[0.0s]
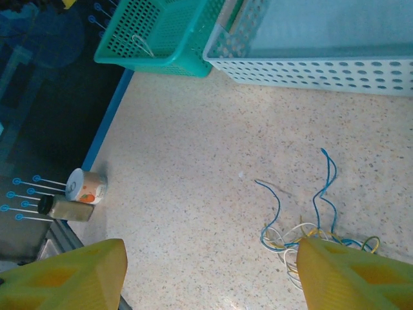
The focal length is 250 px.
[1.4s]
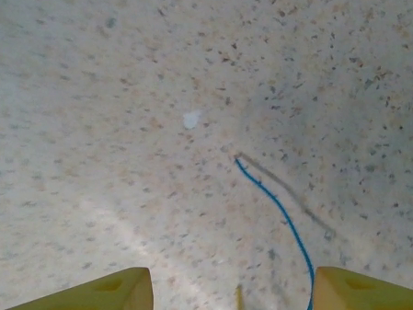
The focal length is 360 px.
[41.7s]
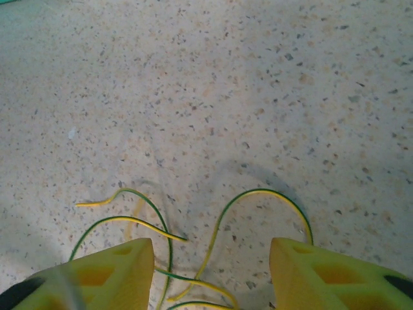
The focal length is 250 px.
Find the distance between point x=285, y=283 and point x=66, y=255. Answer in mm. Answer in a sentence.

I get 149 mm.

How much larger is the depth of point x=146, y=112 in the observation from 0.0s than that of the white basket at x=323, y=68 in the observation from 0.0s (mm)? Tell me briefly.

Around 313 mm deeper.

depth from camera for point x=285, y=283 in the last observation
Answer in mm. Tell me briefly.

77 mm.

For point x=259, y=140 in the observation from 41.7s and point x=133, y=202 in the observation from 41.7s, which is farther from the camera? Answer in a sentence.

Point x=133, y=202 in the observation from 41.7s is the more distant one.

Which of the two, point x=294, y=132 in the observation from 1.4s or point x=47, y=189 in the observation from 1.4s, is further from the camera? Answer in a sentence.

That would be point x=47, y=189 in the observation from 1.4s.

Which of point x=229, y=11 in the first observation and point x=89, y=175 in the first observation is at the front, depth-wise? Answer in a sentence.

It looks like point x=229, y=11 in the first observation is nearer.

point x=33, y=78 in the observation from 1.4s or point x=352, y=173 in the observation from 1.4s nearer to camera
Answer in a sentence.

That's point x=352, y=173 in the observation from 1.4s.

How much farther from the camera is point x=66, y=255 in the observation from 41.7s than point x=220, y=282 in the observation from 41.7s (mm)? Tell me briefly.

48 mm, approximately.

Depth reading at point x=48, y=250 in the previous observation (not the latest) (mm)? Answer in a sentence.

It's about 196 mm away.

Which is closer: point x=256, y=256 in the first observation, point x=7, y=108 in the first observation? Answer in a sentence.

Point x=256, y=256 in the first observation is in front.

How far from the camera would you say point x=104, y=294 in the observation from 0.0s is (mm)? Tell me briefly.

About 77 mm.

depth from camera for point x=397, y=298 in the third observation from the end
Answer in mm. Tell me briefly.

Estimated at 58 mm.

